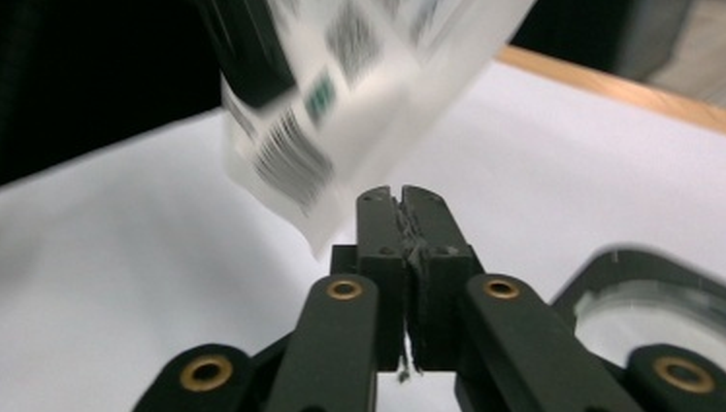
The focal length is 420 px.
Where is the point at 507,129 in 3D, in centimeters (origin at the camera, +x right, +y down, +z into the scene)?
(12.2, -6.5, 35.4)

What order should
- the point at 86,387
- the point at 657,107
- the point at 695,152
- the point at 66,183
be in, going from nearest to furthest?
the point at 86,387 < the point at 695,152 < the point at 66,183 < the point at 657,107

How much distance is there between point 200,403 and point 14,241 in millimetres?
342

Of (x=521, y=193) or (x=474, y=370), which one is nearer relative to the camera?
(x=474, y=370)

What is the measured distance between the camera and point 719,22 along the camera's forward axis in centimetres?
215.6

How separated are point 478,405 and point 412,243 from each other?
32 mm

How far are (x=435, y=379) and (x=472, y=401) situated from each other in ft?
0.446

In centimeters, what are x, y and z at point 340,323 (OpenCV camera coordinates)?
(-0.3, 1.8, 6.4)

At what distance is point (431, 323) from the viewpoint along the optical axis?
0.080m

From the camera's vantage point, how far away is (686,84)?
1711mm

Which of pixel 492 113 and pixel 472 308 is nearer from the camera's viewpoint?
pixel 472 308

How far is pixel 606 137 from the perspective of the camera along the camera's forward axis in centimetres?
33.3

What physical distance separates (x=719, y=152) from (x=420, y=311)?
340 millimetres

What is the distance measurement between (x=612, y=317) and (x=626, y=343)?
1.4 cm

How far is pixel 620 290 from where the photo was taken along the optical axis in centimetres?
13.1

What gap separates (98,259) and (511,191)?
0.937 ft

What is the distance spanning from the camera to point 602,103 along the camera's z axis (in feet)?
1.227

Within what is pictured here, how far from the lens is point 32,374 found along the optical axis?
8.68 inches

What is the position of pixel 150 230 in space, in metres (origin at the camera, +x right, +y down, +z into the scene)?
(-0.151, 0.017, 0.299)

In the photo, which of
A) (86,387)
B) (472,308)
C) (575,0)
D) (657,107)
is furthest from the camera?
(575,0)

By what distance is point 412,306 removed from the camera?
8.6 centimetres

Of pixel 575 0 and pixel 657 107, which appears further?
pixel 575 0

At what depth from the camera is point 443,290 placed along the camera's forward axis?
79mm
